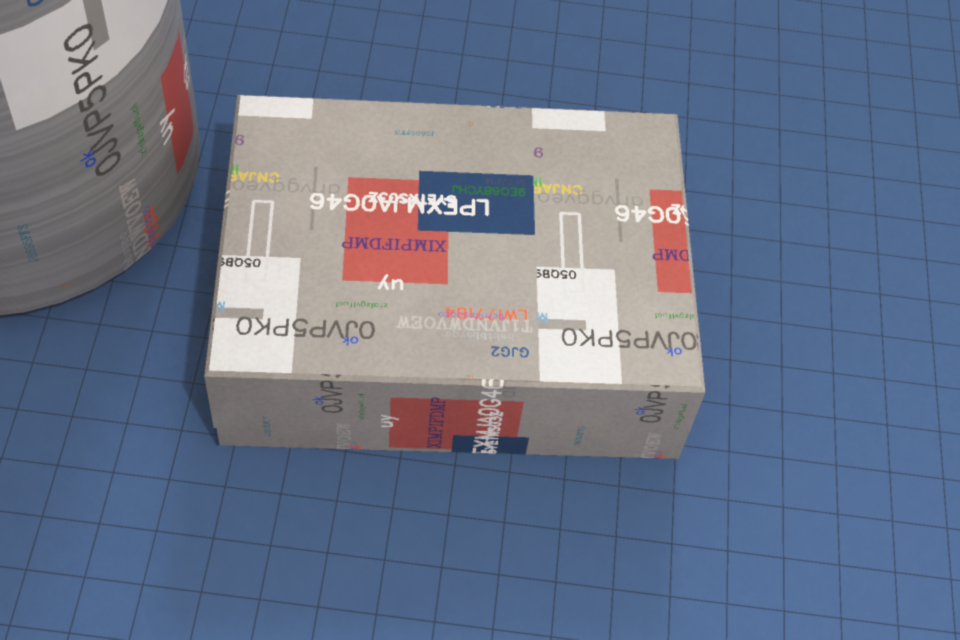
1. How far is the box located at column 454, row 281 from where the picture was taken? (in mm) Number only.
262
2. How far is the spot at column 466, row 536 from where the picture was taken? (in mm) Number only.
265
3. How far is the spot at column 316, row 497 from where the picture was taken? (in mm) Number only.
267
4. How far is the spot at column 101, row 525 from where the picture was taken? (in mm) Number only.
261
